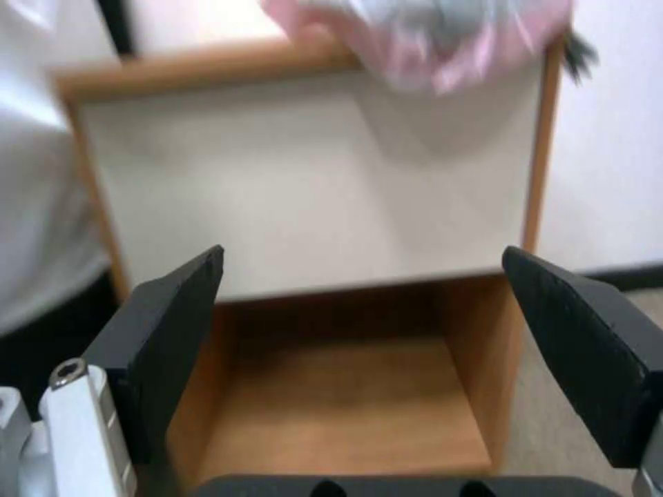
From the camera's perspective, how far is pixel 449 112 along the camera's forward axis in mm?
251

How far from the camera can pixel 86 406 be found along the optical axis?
0.208 ft

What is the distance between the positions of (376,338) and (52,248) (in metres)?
0.431

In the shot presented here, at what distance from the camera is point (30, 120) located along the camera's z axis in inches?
11.28

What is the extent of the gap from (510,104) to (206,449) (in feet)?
1.477

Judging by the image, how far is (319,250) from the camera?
0.935 ft

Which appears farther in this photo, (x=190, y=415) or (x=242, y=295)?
(x=190, y=415)

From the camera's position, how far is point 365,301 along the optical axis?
0.627 m

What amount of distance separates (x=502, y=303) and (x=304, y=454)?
0.272 metres

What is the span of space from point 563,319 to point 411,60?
0.158 meters

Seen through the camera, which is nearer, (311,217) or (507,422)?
(311,217)

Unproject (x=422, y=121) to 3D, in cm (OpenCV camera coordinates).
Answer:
(6.9, -7.1, 25.3)

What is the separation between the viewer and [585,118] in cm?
57.2

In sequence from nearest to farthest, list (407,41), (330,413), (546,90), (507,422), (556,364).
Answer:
(556,364)
(407,41)
(546,90)
(507,422)
(330,413)

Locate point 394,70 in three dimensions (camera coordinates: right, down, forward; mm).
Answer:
(41, -86, 215)

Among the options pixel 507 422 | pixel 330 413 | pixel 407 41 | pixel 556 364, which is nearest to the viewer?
pixel 556 364

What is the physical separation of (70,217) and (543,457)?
0.629 meters

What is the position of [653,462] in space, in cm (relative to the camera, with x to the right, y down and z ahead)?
(6.5, 3.2, 6.7)

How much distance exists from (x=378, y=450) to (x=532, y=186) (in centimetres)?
29.2

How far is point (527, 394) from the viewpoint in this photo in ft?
1.820

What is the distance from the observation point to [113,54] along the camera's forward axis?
47.9 cm

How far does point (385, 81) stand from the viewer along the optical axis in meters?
0.242
